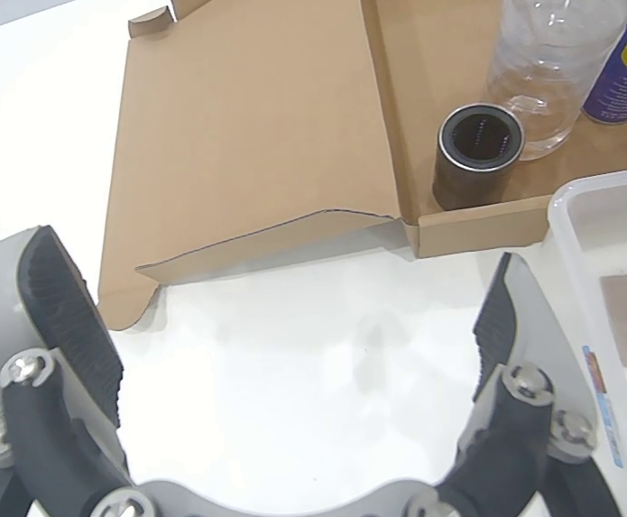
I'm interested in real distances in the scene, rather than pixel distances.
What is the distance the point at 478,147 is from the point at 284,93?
155 mm

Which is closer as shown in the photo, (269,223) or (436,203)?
(269,223)

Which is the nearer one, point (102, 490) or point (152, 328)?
point (102, 490)

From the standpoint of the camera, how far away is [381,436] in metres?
0.30

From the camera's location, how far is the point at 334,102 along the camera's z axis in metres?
0.32

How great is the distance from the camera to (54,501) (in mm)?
66

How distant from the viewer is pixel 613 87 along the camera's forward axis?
0.30 m

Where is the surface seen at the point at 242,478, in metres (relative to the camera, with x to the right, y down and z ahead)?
(-0.050, 0.154, 0.305)

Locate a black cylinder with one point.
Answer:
(475, 161)

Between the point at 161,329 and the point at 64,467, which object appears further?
the point at 161,329

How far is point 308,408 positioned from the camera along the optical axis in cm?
31.1

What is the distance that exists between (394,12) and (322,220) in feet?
0.89

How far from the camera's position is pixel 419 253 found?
1.043 ft

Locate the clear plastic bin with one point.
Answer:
(615, 189)

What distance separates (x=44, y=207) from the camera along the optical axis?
422 mm

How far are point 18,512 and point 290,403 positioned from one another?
249 millimetres

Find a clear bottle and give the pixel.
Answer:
(561, 44)

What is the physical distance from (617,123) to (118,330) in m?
0.43

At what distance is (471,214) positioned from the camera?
0.863 ft

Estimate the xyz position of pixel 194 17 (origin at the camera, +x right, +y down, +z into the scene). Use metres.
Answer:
(-0.127, -0.259, 0.438)
